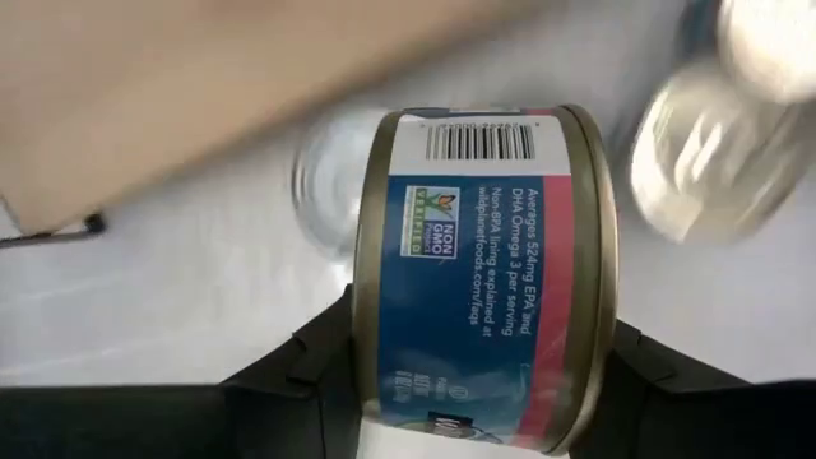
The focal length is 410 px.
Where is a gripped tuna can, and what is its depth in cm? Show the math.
Location: (478, 273)
Edge pixels: (355, 275), (614, 281)
Span in pixels = √((614 - 355)² + (281 - 275)²) = 259 px
Actual span ≈ 4.3 cm
Distance = focal length · actual span / span in pixels = 410 · 4.3 / 259 = 6.8 cm
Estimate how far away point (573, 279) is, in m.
0.07
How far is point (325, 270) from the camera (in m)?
0.25
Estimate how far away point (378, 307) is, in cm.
7.1
